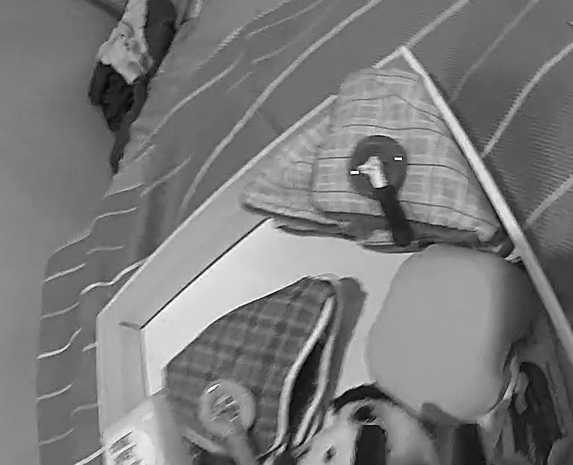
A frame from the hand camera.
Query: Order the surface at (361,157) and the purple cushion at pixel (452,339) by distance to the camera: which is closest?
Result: purple cushion at pixel (452,339)
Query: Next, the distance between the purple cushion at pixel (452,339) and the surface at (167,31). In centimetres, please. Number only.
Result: 75.4
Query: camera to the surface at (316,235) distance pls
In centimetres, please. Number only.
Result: 24.6
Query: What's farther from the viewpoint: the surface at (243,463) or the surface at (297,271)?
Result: surface at (297,271)
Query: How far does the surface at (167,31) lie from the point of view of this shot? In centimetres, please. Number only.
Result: 74.0
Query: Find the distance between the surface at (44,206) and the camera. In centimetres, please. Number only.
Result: 66.3
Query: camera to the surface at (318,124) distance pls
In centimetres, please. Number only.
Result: 22.0
